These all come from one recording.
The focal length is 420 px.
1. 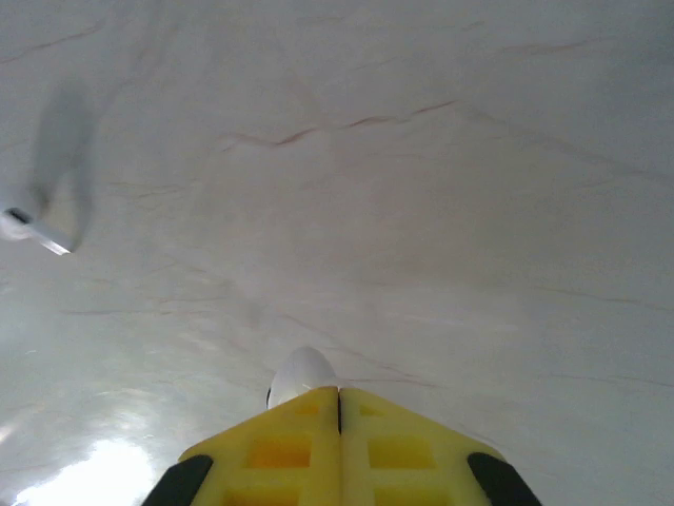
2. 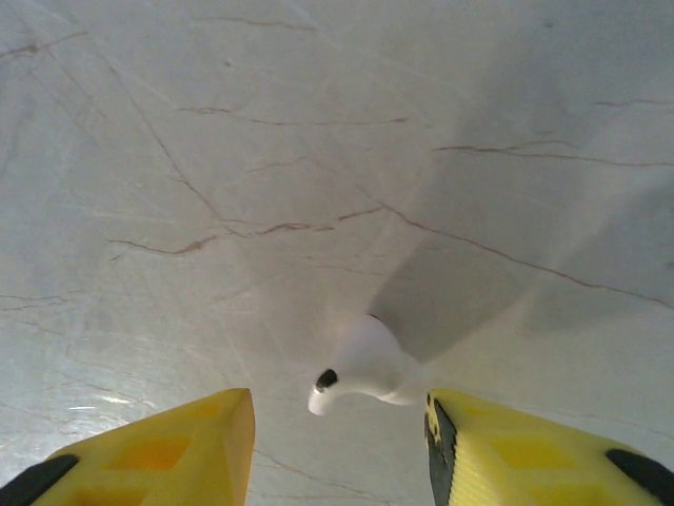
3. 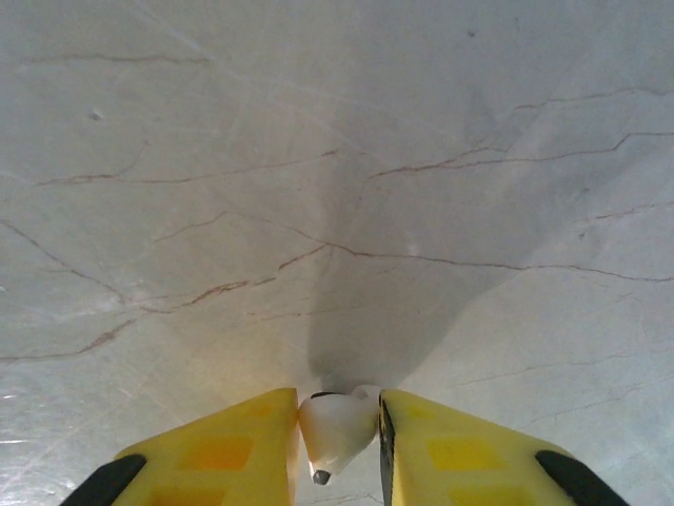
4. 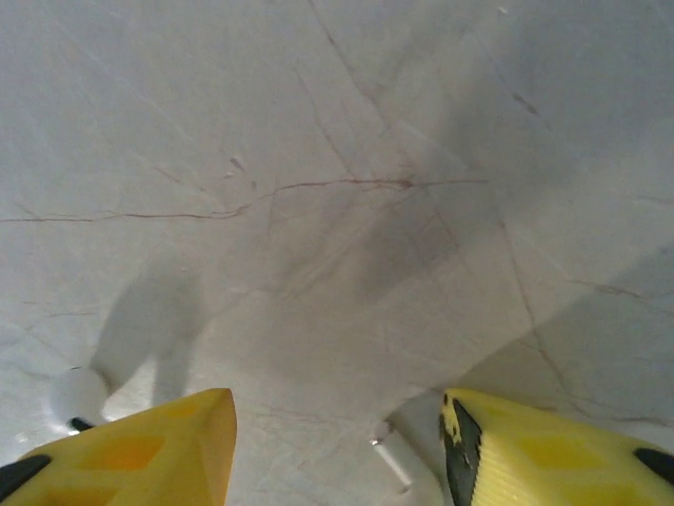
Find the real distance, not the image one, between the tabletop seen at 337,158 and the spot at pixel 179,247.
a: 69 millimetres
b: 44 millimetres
b
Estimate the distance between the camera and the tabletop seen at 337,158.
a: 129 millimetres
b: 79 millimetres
b
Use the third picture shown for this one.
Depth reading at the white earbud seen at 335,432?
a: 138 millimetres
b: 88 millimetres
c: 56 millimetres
b
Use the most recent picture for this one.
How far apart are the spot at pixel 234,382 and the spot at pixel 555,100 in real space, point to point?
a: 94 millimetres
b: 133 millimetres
a
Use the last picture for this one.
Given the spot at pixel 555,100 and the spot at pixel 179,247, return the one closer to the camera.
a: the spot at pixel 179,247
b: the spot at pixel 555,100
b
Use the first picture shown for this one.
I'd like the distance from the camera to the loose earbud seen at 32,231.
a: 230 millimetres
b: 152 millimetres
b
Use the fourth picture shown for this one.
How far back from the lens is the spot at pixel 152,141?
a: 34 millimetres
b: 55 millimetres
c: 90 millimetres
c
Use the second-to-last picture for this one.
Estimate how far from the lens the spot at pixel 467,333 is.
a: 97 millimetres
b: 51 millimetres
a
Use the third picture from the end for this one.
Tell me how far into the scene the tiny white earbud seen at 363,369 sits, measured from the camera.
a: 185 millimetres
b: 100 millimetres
b
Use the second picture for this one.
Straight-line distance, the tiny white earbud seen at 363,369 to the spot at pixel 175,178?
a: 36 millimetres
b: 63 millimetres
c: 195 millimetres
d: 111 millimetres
b
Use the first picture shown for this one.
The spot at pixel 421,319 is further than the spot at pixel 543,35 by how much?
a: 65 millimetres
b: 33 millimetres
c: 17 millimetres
b
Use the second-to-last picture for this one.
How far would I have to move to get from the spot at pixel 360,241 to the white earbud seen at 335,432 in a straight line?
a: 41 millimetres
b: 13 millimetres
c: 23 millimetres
a
